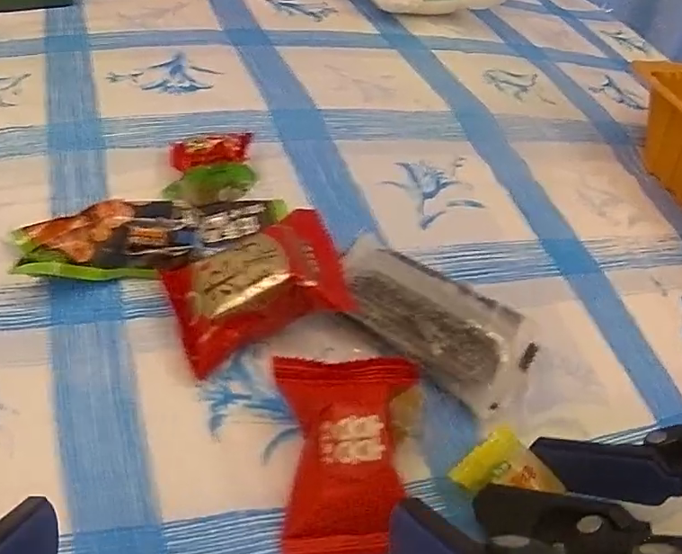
[INFO] more distant: point (221,323) or point (305,31): Point (305,31).
[INFO] deeper of point (188,495) and point (187,67): Point (187,67).
[INFO] lens-to-point (581,174) distance: 0.399 m.
[INFO] camera range to point (279,19): 0.462 m.
[INFO] depth reading for point (292,40): 0.439 m.
[INFO] line length point (188,495) to point (581,174): 0.312 m.
[INFO] Distance (point (279,19), point (187,67)): 0.110 m.
